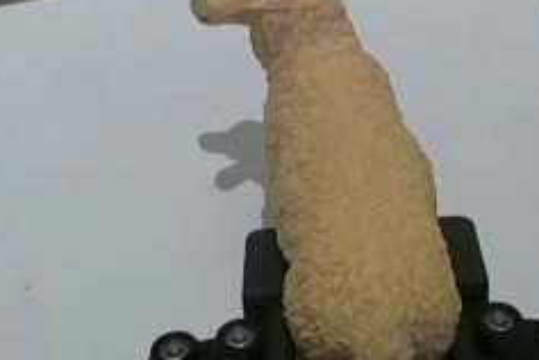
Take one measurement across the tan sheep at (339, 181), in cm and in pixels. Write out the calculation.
True size ≈ 2.9 cm
Endpoints: (272, 202), (425, 156)
Size in the image = √((425 - 272)² + (202 - 156)²) = 160 px
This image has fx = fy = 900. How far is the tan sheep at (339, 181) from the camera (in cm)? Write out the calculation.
Distance = focal length × true size / size in the image = 900 × 2.9 / 160 = 16.3 cm
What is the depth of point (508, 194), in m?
0.200
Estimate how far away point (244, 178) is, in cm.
20.7
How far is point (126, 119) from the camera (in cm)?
21.9
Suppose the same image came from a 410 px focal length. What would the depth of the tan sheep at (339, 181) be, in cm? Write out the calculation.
Distance = focal length × true size / size in the image = 410 × 2.9 / 160 = 7.4 cm
